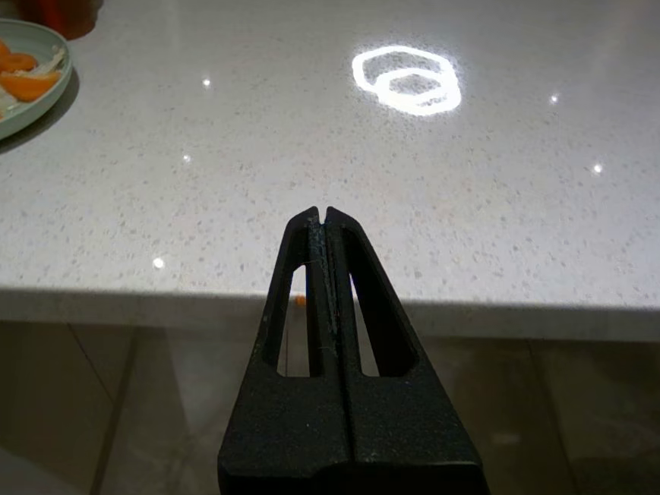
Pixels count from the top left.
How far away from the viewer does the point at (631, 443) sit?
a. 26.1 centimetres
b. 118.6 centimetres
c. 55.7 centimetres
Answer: b
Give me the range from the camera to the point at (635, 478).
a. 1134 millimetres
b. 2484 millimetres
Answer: a
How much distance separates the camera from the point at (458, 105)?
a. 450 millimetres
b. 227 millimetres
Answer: a
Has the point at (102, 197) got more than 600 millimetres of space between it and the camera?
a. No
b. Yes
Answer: a
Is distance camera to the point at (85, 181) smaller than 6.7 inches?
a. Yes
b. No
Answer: b
